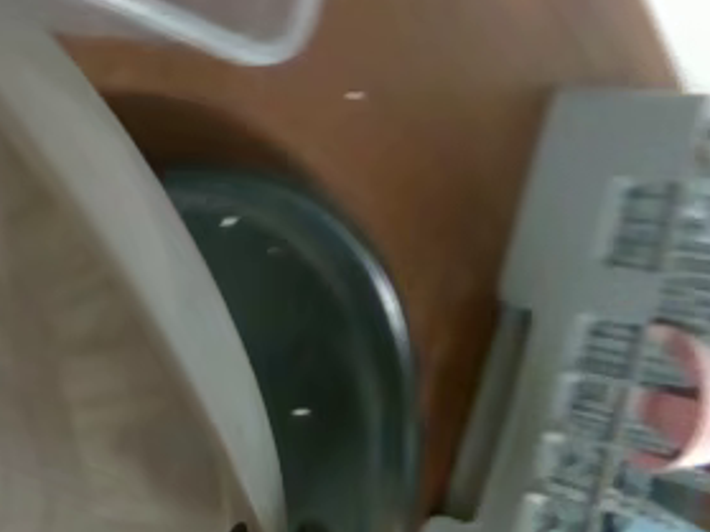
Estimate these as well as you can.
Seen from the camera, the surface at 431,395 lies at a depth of 52 cm.
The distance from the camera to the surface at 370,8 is 41 cm.
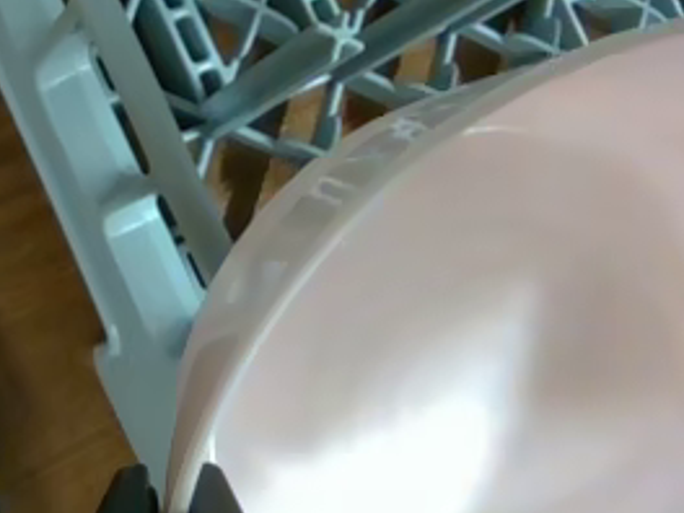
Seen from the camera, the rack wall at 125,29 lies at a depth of 16 cm.
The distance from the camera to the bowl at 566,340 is 14 cm.
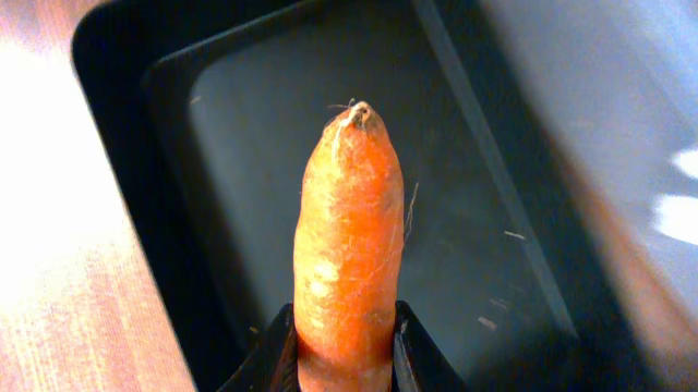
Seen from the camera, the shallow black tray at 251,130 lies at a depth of 20 cm.
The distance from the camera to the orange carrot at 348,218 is 7 cm.
